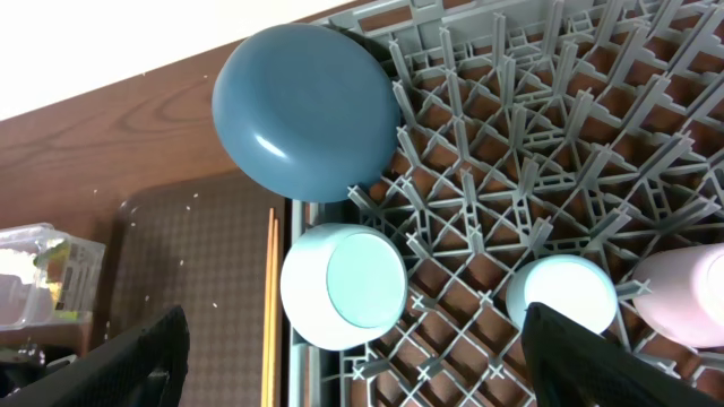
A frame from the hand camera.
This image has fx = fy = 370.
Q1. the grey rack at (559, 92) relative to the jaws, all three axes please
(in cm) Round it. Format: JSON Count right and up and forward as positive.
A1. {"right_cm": 21, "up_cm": 2, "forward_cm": 32}

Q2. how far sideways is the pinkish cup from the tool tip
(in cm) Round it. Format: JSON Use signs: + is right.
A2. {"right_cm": 21}

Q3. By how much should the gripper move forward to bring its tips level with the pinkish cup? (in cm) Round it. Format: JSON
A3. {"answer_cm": 12}

